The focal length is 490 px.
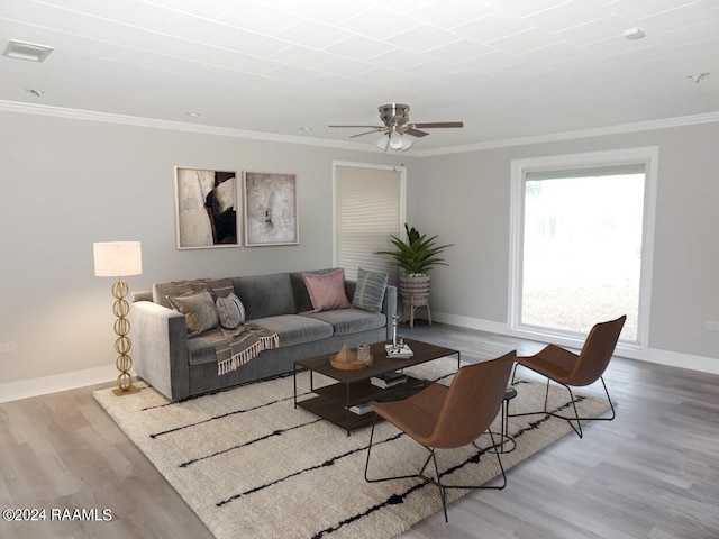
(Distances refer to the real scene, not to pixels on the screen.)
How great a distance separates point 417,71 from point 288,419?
2.62 metres

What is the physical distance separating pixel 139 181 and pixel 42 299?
4.50 ft

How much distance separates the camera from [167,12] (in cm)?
237

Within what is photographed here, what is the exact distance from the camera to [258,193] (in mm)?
5613

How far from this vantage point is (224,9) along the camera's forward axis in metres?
2.34

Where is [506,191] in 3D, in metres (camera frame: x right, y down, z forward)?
(1.88, -1.00, 6.33)

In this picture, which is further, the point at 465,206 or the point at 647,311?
the point at 465,206

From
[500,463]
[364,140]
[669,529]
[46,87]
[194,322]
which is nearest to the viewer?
[669,529]

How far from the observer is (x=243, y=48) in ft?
9.34

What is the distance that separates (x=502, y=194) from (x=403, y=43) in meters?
3.96

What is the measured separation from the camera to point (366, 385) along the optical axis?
388cm

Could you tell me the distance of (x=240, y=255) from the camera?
5.57 m

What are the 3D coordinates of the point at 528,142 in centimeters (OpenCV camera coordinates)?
(206, -155, 602)

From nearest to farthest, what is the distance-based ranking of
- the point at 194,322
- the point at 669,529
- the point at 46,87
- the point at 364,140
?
the point at 669,529, the point at 46,87, the point at 194,322, the point at 364,140

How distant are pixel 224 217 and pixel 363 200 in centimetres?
207

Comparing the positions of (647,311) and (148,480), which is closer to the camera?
(148,480)

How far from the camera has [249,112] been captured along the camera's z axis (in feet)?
14.8

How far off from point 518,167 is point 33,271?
5343 millimetres

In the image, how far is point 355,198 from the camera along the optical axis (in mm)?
6621

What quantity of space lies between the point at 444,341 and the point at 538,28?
4087 millimetres

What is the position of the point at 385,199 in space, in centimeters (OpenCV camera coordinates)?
(38, -100, 702)

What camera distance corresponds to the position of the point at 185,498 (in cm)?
264
